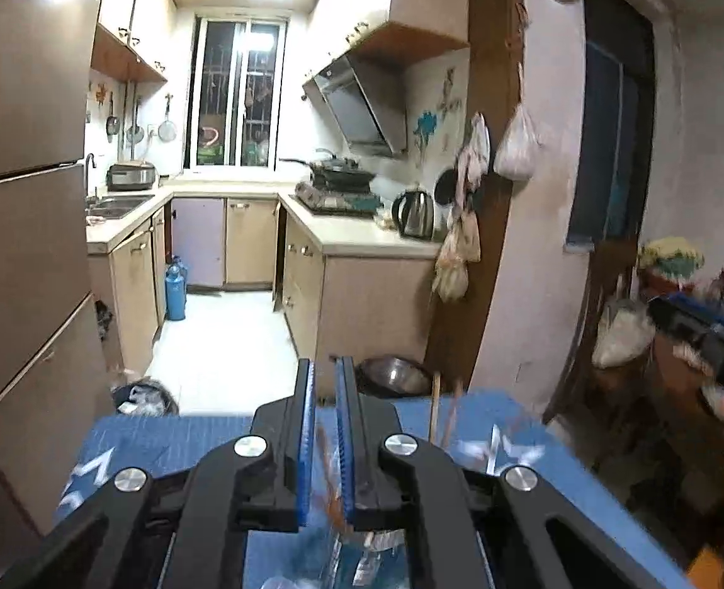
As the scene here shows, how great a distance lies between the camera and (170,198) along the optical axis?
2.410m

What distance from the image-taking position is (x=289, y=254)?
226.2 cm

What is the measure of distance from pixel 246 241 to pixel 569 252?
213.3cm

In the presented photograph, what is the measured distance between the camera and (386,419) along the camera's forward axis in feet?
0.303

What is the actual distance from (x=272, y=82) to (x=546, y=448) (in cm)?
325.8

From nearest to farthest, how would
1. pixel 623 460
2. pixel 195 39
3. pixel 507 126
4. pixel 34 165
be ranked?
pixel 34 165 < pixel 507 126 < pixel 623 460 < pixel 195 39

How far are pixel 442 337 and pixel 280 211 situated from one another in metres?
1.501

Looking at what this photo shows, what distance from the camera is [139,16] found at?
4.609ft

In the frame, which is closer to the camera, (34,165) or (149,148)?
(34,165)

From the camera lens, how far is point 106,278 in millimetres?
1200

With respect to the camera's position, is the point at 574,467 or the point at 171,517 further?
the point at 574,467

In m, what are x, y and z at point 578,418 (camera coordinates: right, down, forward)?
(1.187, 0.676, 1.792)

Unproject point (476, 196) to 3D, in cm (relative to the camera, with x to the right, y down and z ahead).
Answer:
(43.1, -35.8, 136.8)

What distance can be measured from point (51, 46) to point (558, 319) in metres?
1.965

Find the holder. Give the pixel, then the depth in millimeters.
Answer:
(362, 555), 284 millimeters

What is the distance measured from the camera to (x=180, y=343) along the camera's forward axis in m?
2.082

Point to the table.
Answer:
[633,530]

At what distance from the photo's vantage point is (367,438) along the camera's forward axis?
0.086 metres

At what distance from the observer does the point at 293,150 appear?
3051mm
